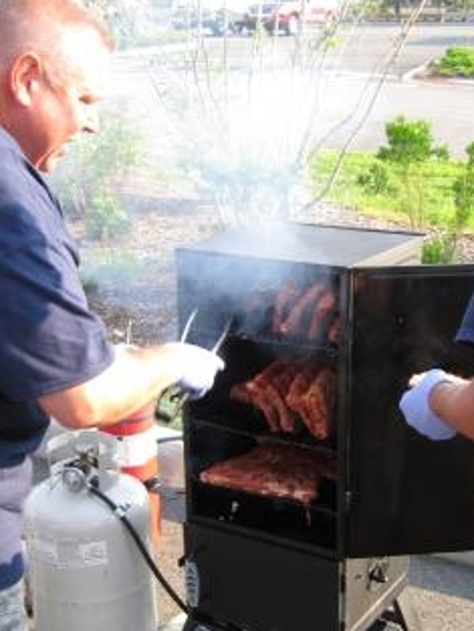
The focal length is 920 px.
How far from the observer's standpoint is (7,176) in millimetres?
1914

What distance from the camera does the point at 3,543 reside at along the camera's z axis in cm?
210

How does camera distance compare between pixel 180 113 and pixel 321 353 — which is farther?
pixel 180 113

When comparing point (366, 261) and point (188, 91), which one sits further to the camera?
point (188, 91)

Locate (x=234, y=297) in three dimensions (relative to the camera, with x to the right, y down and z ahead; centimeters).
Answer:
(-1, -5, 286)

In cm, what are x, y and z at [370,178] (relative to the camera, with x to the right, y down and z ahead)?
(122, -124, 852)

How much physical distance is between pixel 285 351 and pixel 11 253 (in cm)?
138

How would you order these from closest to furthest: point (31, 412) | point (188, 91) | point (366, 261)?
point (31, 412), point (366, 261), point (188, 91)

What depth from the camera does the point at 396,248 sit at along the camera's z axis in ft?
9.01

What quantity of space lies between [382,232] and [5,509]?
1.48m

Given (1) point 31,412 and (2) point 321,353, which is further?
(2) point 321,353

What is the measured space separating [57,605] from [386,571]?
46.1 inches

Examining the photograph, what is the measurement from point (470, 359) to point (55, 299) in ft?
4.00

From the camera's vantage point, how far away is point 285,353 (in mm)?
3099

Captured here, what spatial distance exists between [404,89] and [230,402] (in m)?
19.3

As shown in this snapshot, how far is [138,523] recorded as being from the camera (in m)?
3.28

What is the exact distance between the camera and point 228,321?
9.47 feet

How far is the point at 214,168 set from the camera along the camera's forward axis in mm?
6527

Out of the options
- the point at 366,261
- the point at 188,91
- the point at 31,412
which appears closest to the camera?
the point at 31,412

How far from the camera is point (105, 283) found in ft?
22.5

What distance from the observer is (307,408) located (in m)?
2.76

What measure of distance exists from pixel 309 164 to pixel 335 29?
52.6 inches

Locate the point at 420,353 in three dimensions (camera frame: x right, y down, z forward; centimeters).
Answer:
(51, 11, 253)
